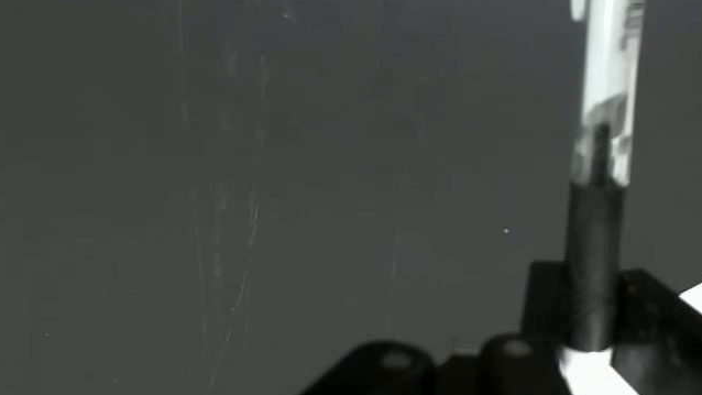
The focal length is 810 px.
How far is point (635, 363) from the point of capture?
0.145 m

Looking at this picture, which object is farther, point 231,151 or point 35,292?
point 35,292

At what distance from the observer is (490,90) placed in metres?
0.374

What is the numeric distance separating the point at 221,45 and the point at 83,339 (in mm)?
247

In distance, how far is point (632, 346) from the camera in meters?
0.146

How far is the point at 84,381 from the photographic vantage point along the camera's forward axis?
55.7 cm

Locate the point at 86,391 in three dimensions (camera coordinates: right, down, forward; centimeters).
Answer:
(-17.6, 13.1, 56.6)

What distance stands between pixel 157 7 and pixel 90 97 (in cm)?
6.0

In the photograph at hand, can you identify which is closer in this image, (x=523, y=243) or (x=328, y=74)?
(x=328, y=74)

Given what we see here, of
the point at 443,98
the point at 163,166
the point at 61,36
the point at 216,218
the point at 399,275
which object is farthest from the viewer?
the point at 399,275

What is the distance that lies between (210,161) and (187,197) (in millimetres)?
30

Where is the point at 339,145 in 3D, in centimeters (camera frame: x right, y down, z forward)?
(-0.5, -2.5, 39.9)

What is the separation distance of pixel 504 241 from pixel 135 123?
0.669ft

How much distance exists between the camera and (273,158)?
0.407 m

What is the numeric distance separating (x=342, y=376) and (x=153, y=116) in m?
0.291

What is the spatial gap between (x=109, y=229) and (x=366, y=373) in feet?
1.152

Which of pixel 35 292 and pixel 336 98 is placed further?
pixel 35 292

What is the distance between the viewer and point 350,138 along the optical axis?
0.396 meters

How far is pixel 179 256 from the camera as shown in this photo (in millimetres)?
461

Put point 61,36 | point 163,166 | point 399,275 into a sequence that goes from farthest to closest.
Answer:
point 399,275 > point 163,166 > point 61,36

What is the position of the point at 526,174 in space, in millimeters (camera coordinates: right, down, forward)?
(91, -12, 414)

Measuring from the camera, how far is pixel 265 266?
46.8 centimetres

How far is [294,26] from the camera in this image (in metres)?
0.350
